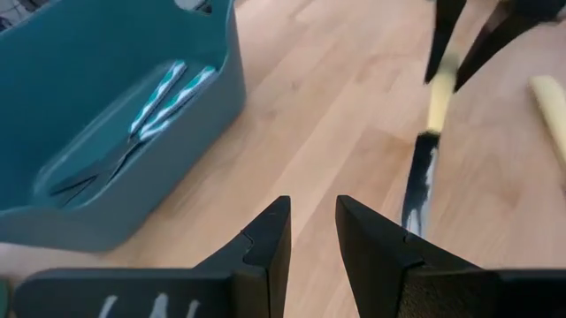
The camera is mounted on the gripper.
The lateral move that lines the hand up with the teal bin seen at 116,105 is 22.3 centimetres left.
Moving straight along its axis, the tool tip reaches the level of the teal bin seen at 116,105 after 26.1 centimetres.
